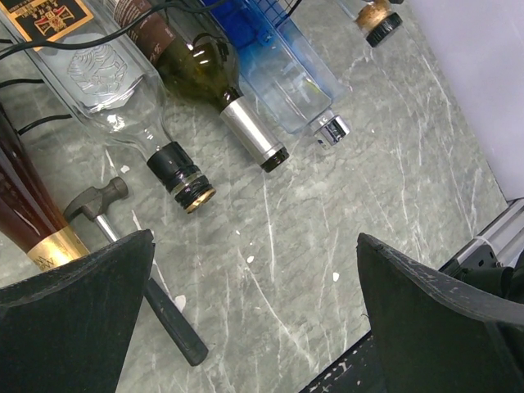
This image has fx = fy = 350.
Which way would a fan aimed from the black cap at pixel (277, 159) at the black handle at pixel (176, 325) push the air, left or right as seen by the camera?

left

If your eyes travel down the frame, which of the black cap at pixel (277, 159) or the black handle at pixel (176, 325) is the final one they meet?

the black handle

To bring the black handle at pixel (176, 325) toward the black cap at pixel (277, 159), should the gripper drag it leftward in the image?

no

